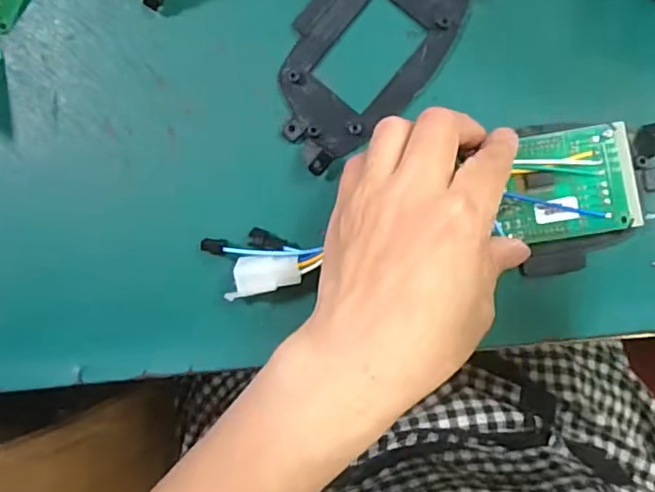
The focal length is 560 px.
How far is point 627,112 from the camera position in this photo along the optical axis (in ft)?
0.848

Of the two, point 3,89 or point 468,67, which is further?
point 3,89

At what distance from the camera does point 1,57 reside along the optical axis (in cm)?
29.3

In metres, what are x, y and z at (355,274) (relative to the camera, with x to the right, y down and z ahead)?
(0.011, 0.010, 0.213)

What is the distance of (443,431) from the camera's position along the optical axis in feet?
1.260

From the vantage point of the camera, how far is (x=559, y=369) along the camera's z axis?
16.87 inches

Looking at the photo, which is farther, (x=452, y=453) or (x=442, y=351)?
(x=452, y=453)

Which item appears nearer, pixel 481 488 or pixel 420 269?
pixel 420 269

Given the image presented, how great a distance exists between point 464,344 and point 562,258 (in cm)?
8.4

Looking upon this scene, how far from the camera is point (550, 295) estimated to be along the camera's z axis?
0.869 ft

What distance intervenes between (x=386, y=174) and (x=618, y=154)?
0.381 ft

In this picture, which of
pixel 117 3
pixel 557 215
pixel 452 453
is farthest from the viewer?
pixel 452 453

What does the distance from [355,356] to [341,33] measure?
161 mm

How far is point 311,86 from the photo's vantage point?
0.275 m

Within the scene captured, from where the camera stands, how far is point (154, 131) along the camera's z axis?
0.297m

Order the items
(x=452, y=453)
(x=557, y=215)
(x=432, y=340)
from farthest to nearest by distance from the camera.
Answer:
(x=452, y=453)
(x=557, y=215)
(x=432, y=340)

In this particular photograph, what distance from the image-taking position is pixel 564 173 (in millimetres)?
253

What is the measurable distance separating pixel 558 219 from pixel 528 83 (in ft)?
0.230

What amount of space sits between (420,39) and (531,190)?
0.302 feet

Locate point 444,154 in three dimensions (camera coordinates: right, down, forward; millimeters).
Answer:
(47, -37, 219)

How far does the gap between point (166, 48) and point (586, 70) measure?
0.213m

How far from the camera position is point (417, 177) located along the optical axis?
0.702ft

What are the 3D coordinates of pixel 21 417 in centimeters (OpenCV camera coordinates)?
(-22.4, 12.4, 44.2)
